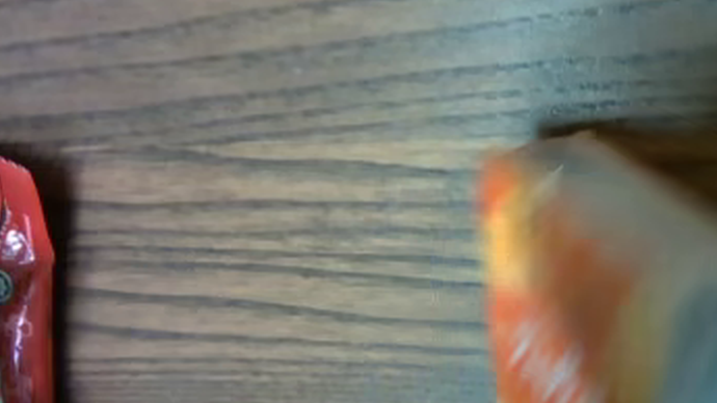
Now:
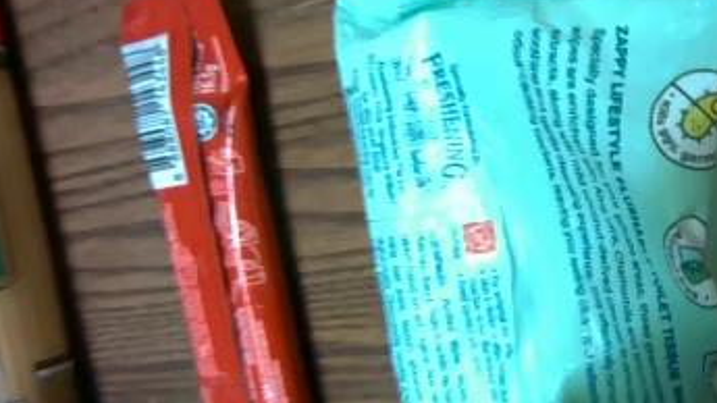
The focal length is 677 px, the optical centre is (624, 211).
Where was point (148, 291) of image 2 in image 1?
out of view
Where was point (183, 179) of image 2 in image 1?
out of view
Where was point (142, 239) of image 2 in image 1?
out of view
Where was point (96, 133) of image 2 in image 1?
out of view
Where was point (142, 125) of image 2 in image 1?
out of view
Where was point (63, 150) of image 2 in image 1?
out of view
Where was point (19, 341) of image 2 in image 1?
out of view
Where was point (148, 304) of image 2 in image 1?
out of view
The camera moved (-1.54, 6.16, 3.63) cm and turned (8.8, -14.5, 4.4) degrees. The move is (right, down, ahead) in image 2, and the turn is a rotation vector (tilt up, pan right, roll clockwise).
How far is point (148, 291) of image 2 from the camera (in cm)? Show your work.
Match in image 1: out of view, so can't triangulate
Depth ≈ 16.2 cm
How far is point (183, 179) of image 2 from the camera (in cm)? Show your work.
Match in image 1: out of view, so can't triangulate
Depth ≈ 14.1 cm
